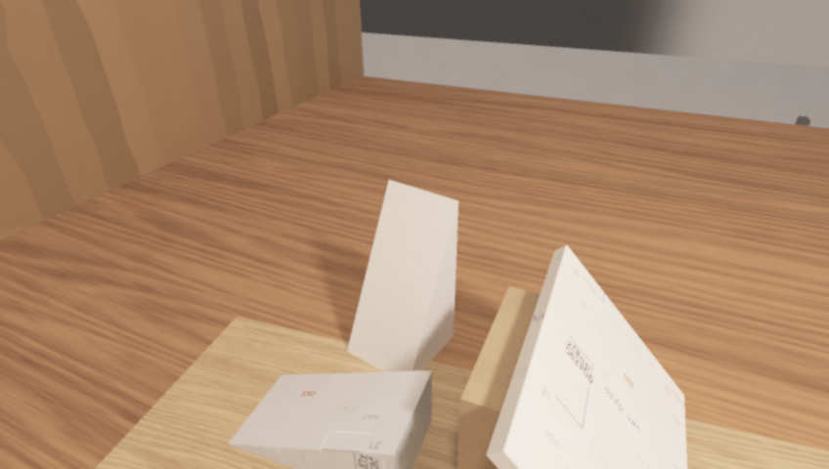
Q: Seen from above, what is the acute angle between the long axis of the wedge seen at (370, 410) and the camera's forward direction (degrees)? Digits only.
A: 69
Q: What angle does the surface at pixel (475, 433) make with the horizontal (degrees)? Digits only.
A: 90
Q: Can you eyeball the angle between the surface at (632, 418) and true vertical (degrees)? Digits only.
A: 43
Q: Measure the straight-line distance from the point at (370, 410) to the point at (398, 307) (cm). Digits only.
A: 8.9
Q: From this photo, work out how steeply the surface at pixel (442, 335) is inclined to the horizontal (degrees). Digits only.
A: 90
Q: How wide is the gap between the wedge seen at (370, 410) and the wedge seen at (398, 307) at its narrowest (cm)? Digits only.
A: 2.4
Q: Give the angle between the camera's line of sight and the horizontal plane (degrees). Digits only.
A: 32
